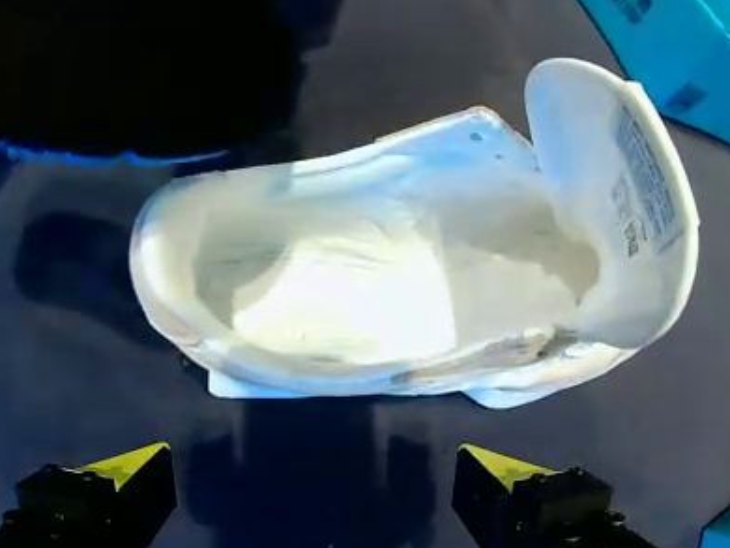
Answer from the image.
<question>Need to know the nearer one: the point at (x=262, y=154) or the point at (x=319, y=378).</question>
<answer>point at (x=319, y=378)</answer>
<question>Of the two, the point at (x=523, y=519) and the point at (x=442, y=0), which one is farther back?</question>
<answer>point at (x=442, y=0)</answer>
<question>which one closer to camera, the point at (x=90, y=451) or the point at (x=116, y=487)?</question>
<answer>point at (x=116, y=487)</answer>
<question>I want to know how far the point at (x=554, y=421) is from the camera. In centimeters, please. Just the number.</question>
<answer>21.3</answer>
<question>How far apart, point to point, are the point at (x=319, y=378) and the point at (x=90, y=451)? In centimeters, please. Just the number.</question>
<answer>17.1</answer>
